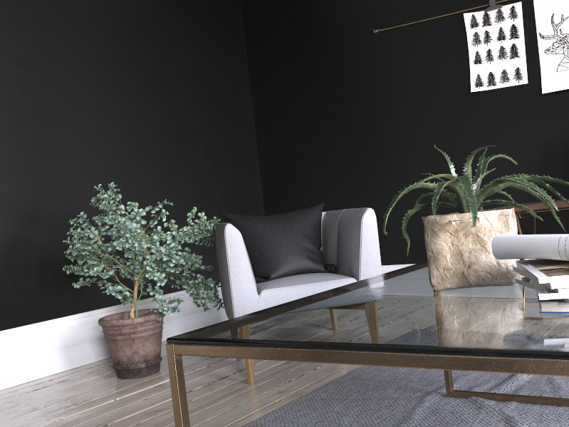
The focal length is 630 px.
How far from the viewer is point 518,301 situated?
4.35ft

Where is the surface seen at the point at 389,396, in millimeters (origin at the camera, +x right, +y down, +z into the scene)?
(437, 764, 2614)

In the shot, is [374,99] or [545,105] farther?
[374,99]

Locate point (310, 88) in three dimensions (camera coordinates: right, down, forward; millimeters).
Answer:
(217, -1050, 5338)

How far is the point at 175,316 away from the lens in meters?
4.73

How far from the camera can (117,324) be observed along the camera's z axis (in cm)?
345

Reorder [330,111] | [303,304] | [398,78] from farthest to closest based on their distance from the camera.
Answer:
1. [330,111]
2. [398,78]
3. [303,304]

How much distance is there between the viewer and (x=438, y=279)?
1.62m

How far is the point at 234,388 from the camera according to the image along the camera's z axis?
3.05 meters

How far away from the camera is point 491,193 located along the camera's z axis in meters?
1.60

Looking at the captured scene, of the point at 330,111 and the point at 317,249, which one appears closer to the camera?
the point at 317,249

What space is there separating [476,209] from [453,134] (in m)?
3.36

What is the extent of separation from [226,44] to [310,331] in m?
4.61

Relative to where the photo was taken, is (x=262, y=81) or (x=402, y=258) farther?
(x=262, y=81)

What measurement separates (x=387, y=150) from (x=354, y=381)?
2.45m

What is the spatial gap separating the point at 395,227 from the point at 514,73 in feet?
4.69

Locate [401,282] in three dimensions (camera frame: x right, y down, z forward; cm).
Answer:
(35, 21, 188)

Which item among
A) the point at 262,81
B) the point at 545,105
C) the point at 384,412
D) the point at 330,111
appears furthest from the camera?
the point at 262,81

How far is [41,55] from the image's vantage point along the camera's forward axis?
407cm

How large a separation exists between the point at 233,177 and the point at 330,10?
1596mm

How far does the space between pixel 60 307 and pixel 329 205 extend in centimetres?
230

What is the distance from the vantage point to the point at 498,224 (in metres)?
1.55

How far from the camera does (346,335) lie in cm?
118
